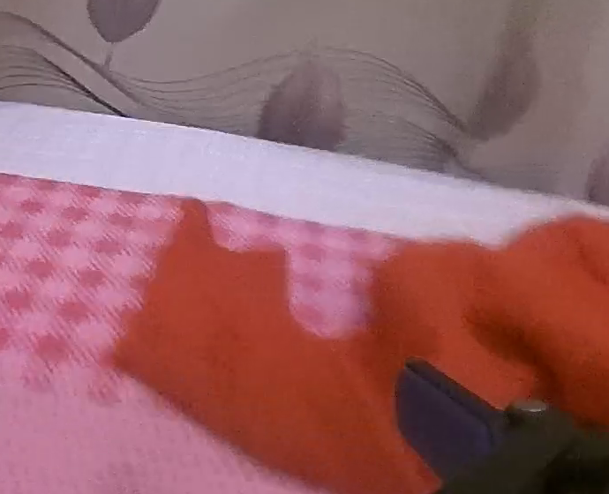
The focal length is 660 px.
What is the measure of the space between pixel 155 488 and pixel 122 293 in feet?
0.329

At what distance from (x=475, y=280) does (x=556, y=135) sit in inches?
9.06

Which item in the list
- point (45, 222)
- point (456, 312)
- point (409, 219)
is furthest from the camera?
point (409, 219)

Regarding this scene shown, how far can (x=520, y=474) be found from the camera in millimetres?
82

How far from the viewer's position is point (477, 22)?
1.378 feet

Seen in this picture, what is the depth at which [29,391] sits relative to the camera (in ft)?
0.705

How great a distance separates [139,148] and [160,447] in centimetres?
22.7

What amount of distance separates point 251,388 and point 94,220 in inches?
5.40

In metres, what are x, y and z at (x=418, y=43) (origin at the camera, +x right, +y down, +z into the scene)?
(0.081, -0.137, 0.433)

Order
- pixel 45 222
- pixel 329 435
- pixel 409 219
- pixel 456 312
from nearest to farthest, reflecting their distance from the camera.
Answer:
1. pixel 329 435
2. pixel 456 312
3. pixel 45 222
4. pixel 409 219

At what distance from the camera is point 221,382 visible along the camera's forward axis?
225 mm

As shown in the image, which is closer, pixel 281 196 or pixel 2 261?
pixel 2 261

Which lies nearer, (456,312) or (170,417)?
(170,417)

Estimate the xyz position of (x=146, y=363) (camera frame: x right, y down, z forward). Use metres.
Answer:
(-0.057, 0.043, 0.233)

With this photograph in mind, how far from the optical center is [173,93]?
1.505 ft

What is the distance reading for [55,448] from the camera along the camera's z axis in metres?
0.197

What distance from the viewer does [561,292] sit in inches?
11.24

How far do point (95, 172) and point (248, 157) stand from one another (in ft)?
0.306

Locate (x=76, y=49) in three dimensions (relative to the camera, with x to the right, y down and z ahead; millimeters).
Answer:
(-163, -143, 442)

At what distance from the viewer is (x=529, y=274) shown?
290 millimetres

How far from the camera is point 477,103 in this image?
0.450 metres

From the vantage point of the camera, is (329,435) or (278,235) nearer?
(329,435)

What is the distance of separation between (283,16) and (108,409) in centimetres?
30.4
